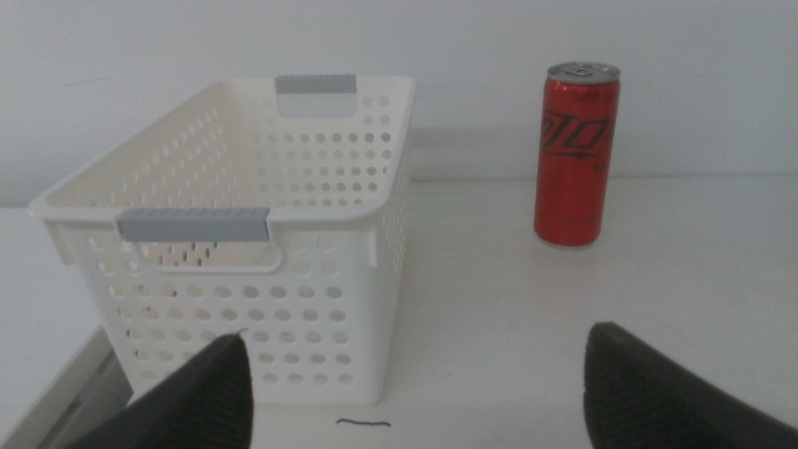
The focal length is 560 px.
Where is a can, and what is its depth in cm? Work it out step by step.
Pixel: (574, 157)
Opposite edges: (568, 246), (584, 62)
Span in pixels = sqrt((584 - 568)**2 + (246 - 62)**2) = 185 px
True span ~ 15.1 cm
Distance = focal length * true span / span in pixels = 560 * 15.1 / 185 = 45.7 cm
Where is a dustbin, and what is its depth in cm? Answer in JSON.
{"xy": [249, 237], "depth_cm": 25.8}
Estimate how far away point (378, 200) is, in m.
0.262
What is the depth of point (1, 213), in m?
0.613
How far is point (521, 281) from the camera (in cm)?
45.3
